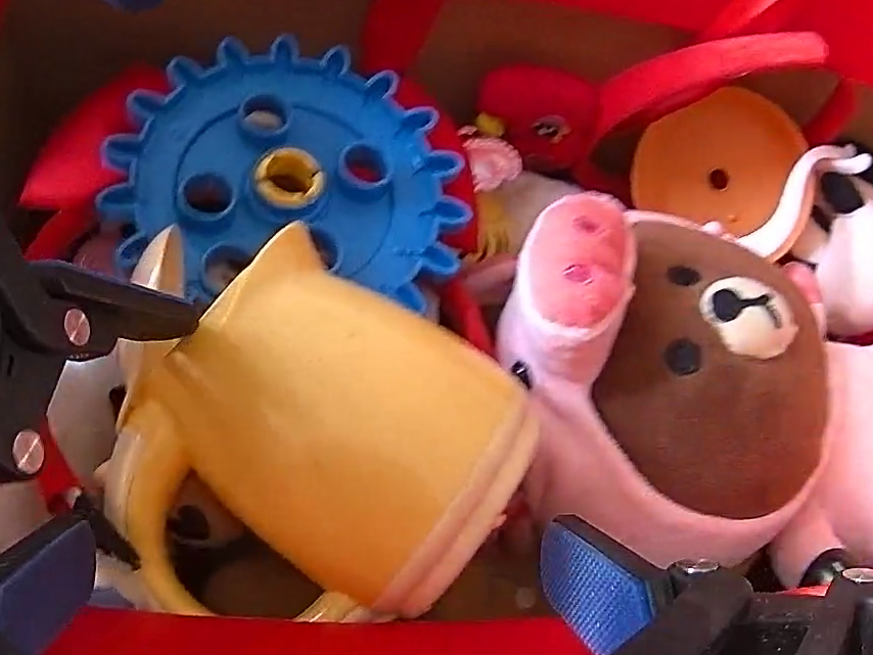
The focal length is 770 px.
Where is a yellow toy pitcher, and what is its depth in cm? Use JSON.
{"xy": [361, 437], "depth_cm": 17.9}
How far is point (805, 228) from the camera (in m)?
0.320
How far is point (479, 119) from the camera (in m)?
0.324
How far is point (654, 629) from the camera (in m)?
0.075
